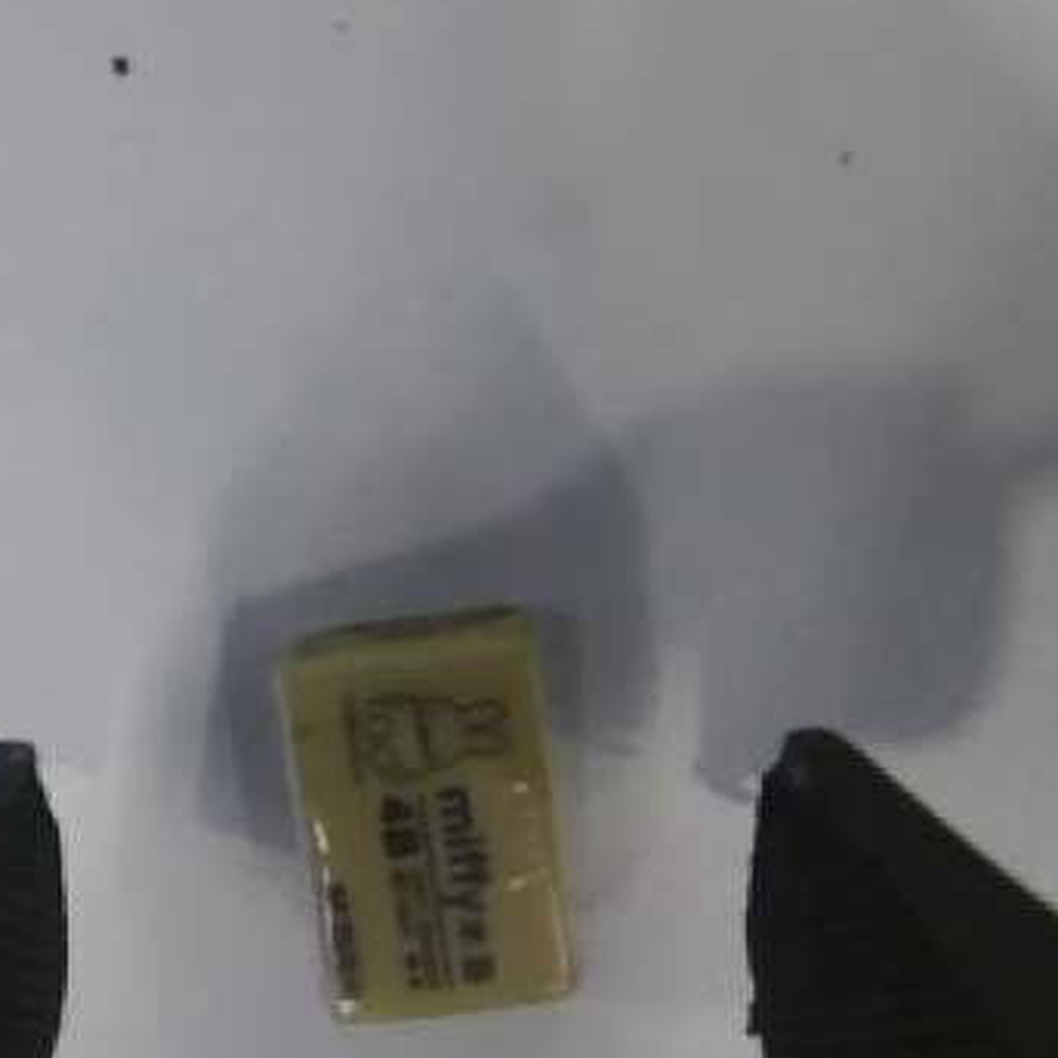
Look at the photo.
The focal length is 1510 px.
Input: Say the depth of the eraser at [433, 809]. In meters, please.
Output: around 0.124 m
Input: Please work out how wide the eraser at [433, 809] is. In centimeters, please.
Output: around 2.1 cm
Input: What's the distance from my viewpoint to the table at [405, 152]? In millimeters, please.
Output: around 127 mm
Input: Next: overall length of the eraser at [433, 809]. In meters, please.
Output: around 0.033 m
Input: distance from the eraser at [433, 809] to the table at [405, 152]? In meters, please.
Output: around 0.054 m
